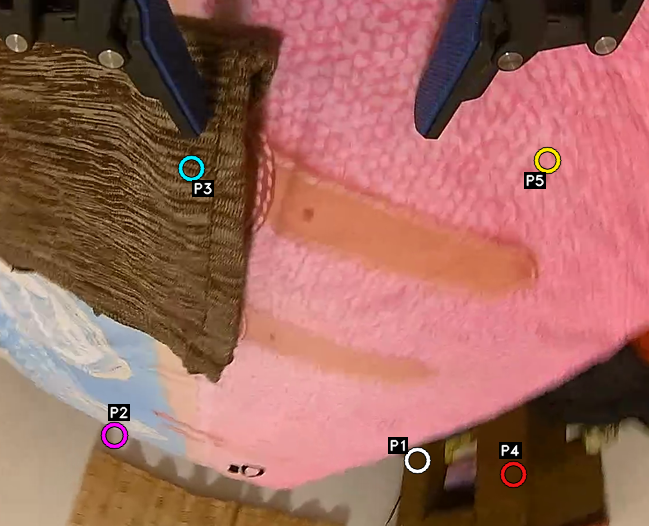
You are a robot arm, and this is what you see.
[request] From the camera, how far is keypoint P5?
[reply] 4.3 inches
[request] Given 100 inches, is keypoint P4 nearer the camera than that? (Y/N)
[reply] Y
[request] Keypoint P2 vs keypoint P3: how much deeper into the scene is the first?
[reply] 60.0 inches
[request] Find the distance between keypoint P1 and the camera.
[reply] 72.9 inches
